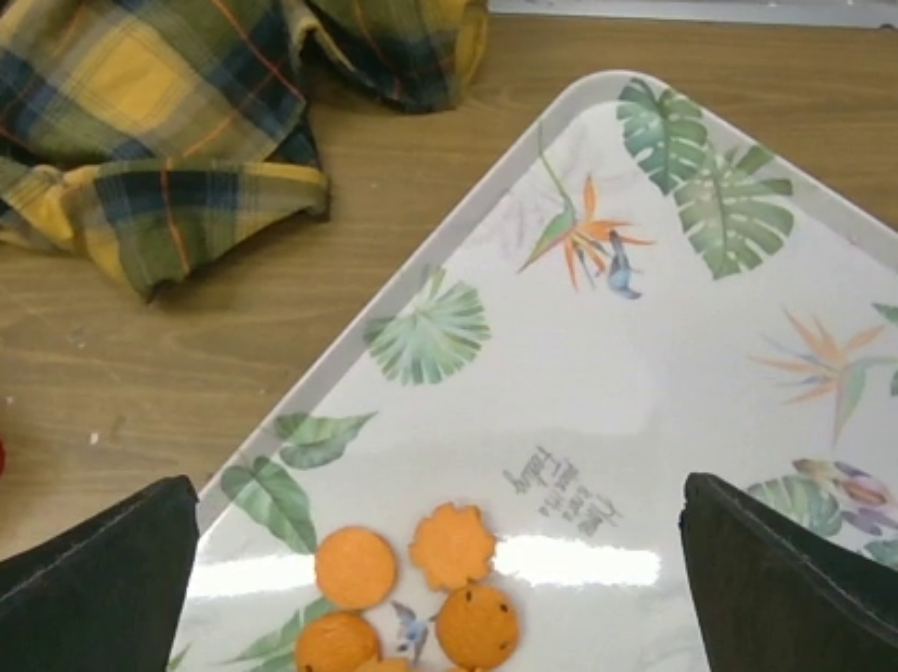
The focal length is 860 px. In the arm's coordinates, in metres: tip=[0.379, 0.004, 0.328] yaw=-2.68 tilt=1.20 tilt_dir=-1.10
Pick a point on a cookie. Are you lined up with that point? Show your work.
Cookie: pixel (476, 623)
Spot straight below the gripper: (480, 611)
Error right in the picture ≈ -0.002 m
Error up in the picture ≈ -0.007 m
Picture right, in the arm's axes = (cos(yaw), sin(yaw)) = (cos(-2.68), sin(-2.68)) = (-0.895, -0.445)
Picture up, in the arm's axes = (-sin(yaw), cos(yaw)) = (0.445, -0.895)
Move = error right × picture right + error up × picture up = -0.002 × (-0.895, -0.445) + (-0.007) × (0.445, -0.895) = (-0.001, 0.007) m
Goal = tip + move = (0.379, 0.004) + (-0.001, 0.007) = (0.378, 0.011) m
Distance to move = √((-0.001)² + 0.007²) = 0.007 m
Lined up (within 0.02 m)? 0.007 < 0.02, so yes
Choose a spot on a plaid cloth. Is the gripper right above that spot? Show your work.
Plaid cloth: pixel (46, 66)
Spot straight below the gripper: (480, 611)
Error right in the picture ≈ -0.232 m
Error up in the picture ≈ 0.288 m
Picture right, in the arm's axes = (cos(yaw), sin(yaw)) = (cos(-2.68), sin(-2.68)) = (-0.895, -0.445)
Picture up, in the arm's axes = (-sin(yaw), cos(yaw)) = (0.445, -0.895)
Move = error right × picture right + error up × picture up = -0.232 × (-0.895, -0.445) + 0.288 × (0.445, -0.895) = (0.336, -0.155) m
Goal = tip + move = (0.379, 0.004) + (0.336, -0.155) = (0.715, -0.151) m
Distance to move = √(0.336² + (-0.155)²) = 0.370 m
Lined up (within 0.02 m)? 0.370 ≥ 0.02, so no
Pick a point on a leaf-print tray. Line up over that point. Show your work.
Leaf-print tray: pixel (649, 304)
Spot straight below the gripper: (480, 611)
Error right in the picture ≈ 0.099 m
Error up in the picture ≈ 0.167 m
Picture right, in the arm's axes = (cos(yaw), sin(yaw)) = (cos(-2.68), sin(-2.68)) = (-0.895, -0.445)
Picture up, in the arm's axes = (-sin(yaw), cos(yaw)) = (0.445, -0.895)
Move = error right × picture right + error up × picture up = 0.099 × (-0.895, -0.445) + 0.167 × (0.445, -0.895) = (-0.014, -0.194) m
Goal = tip + move = (0.379, 0.004) + (-0.014, -0.194) = (0.365, -0.190) m
Distance to move = √((-0.014)² + (-0.194)²) = 0.195 m
Already lined up (within 0.02 m)? 0.195 ≥ 0.02, so no
